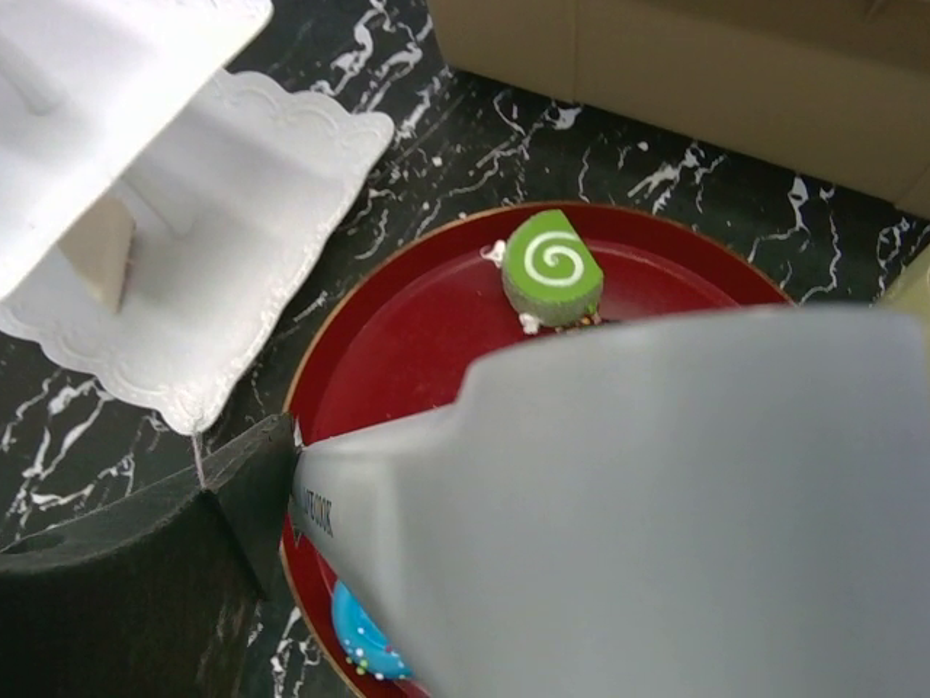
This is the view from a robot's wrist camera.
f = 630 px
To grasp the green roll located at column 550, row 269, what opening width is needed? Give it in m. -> Approx. 0.051 meters.
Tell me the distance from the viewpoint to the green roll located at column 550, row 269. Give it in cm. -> Approx. 34.8 centimeters.
